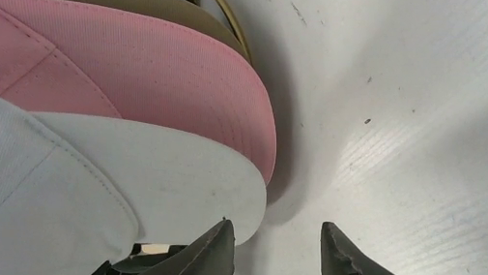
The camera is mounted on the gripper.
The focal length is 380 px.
If the hand keeps moving straight where it points, how far until the fingertips are level with the pink brim (m)? No need to be exact. Return JSON.

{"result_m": 0.07}

What's the left-right separation from the fingertips to the pink brim (m)? No need to be exact. Return JSON. Positive means right.

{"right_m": -0.10}

